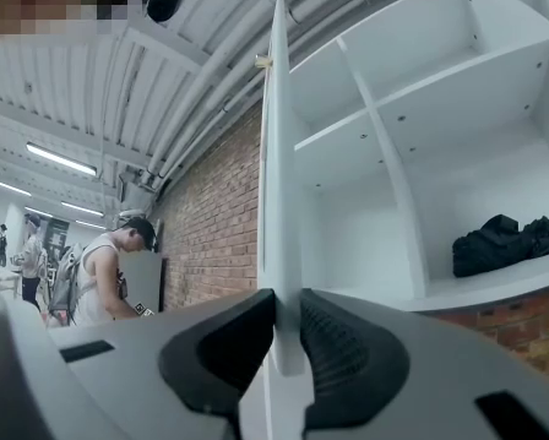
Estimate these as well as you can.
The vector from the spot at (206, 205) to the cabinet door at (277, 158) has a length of 58.1 inches.
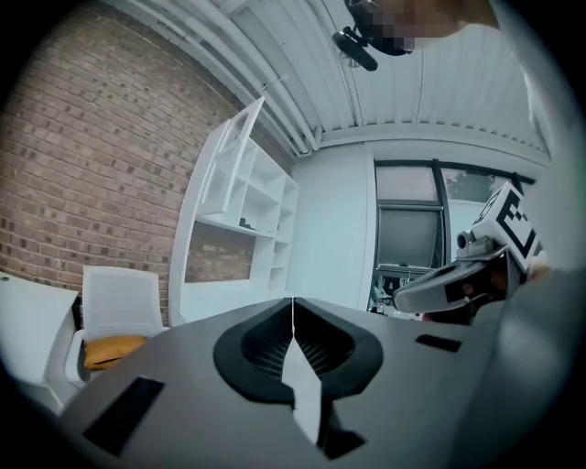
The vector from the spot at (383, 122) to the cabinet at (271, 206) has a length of 74.4 inches.
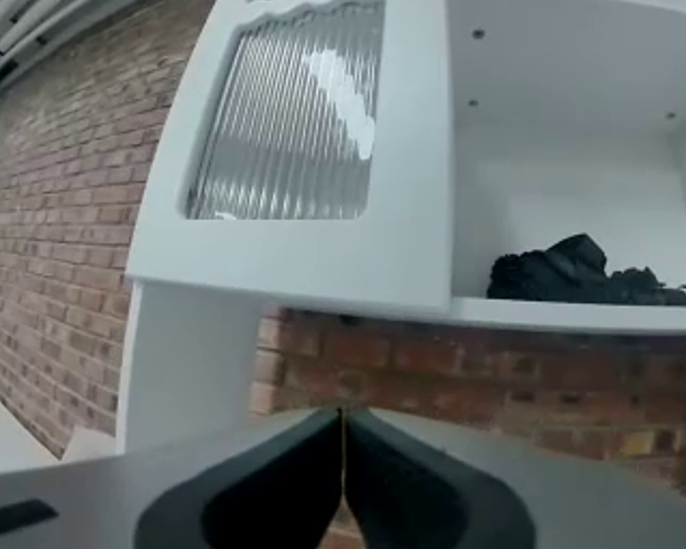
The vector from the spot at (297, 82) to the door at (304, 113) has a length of 1.6 inches.
